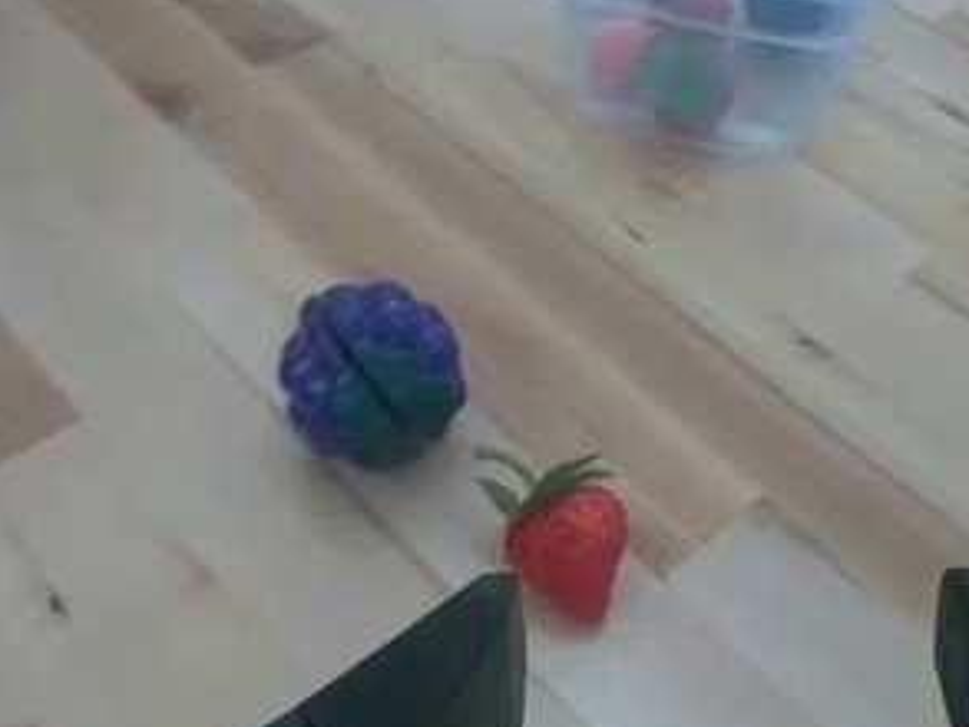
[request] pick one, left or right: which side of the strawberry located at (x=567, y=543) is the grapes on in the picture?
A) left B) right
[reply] A
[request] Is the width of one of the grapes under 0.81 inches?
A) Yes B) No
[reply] B
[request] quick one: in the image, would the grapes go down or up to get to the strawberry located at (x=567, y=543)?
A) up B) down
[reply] B
